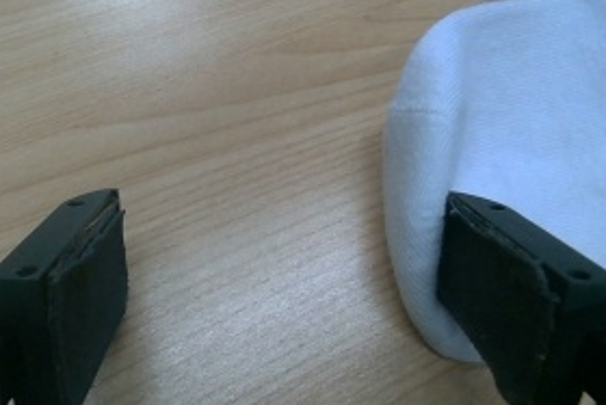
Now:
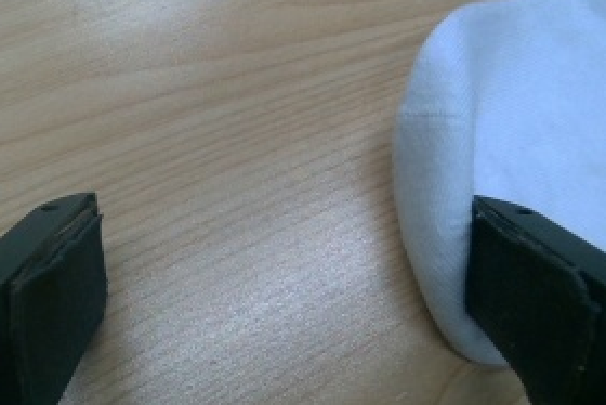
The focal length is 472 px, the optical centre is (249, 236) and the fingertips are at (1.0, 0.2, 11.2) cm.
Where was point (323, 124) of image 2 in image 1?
[308, 180]
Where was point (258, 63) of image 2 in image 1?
[244, 116]
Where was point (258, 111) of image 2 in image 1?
[243, 168]
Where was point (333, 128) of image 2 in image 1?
[319, 185]
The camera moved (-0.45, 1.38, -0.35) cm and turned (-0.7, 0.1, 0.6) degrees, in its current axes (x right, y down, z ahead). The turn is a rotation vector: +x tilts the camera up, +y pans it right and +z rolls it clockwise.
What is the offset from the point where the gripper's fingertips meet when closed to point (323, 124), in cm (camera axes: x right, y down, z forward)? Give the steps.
In image 1: (308, 180)
Lens distortion: small
Without the rotation = (308, 180) rotated by (0.7, -0.1, -0.6) degrees = (307, 174)
Parallax in y = 174 - 124 = 50 px
Pixels from centre = 174 - 236 = -62 px
Depth = (focal length * move down - pixels from centre * move ahead) / parallax = (472 * 1.38 - (-62) * (-0.35)) / 50 = (651.36 - 21.7) / 50 = 629.66 / 50 = 12.6 cm
Right of the camera = (x - centre x) * depth / focal length = (323 - 249) * 12.6 / 472 = 2.0 cm
Down from the camera = (y - centre y) * depth / focal length = (124 - 236) * 12.6 / 472 = -3.0 cm
Offset = (right, down, depth) - fingertips = (2.0, -3.0, 12.6) - (1.0, 0.2, 11.2) = (1.0, -3.2, 1.4) cm
Is that point where the fingertips would close? no
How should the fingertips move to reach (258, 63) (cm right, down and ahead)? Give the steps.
In image 1: (244, 116)
Lens distortion: small
Without the rotation = (244, 116) rotated by (0.7, -0.1, -0.6) degrees = (242, 110)
Parallax in y = 110 - 63 = 47 px
Pixels from centre = 110 - 236 = -126 px
Depth = (focal length * move down - pixels from centre * move ahead) / parallax = (472 * 1.38 - (-126) * (-0.35)) / 47 = (651.36 - 44.1) / 47 = 607.26 / 47 = 12.9 cm
Right of the camera = (x - centre x) * depth / focal length = (258 - 249) * 12.9 / 472 = 0.2 cm
Down from the camera = (y - centre y) * depth / focal length = (63 - 236) * 12.9 / 472 = -4.7 cm
Offset = (right, down, depth) - fingertips = (0.2, -4.7, 12.9) - (1.0, 0.2, 11.2) = (-0.8, -4.9, 1.7) cm
Is that point where the fingertips would close? no
